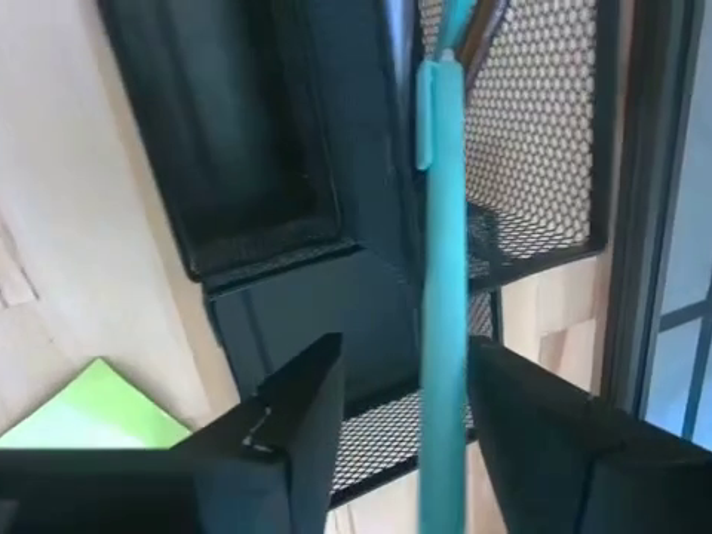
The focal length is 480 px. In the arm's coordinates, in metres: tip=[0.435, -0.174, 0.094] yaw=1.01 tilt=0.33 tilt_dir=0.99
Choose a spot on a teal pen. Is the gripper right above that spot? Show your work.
Teal pen: at (444, 266)
Going straight down, the gripper lands at: (407, 351)
Offset right in the picture ≈ 0.006 m
Offset up in the picture ≈ 0.021 m
Picture right, in the arm's axes = (cos(yaw), sin(yaw)) = (cos(1.01), sin(1.01)) = (0.532, 0.847)
Picture up, in the arm's axes = (-sin(yaw), cos(yaw)) = (-0.847, 0.532)
Move = offset right · picture right + offset up · picture up = 0.006 · (0.532, 0.847) + 0.021 · (-0.847, 0.532) = (-0.015, 0.016) m
New position = tip + move = (0.435, -0.174) + (-0.015, 0.016) = (0.420, -0.158) m
Distance to move = √((-0.015)² + 0.016²) = 0.022 m
Lined up (within 0.02 m)? 0.022 ≥ 0.02, so no
